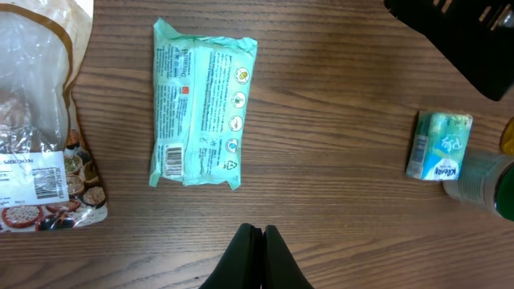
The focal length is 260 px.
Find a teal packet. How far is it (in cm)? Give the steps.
Location: (202, 63)
Opposite edges: (200, 184), (206, 36)
Size in pixels = sqrt((206 - 200)^2 + (184 - 36)^2) = 148 px
Physical size: about 12.2 cm
Distance from the camera = focal length * physical size / size in pixels = 260 * 12.2 / 148 = 21.4 cm
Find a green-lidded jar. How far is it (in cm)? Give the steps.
Location: (483, 188)
Opposite edges: (477, 206), (486, 152)
Size in pixels = sqrt((486 - 477)^2 + (206 - 152)^2) = 55 px
Physical size: about 6.2 cm
Distance from the camera = focal length * physical size / size in pixels = 260 * 6.2 / 55 = 29.3 cm
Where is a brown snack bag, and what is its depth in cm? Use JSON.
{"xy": [52, 195], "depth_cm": 18.0}
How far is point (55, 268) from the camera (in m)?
0.219
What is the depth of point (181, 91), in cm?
19.7
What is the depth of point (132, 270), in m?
0.238
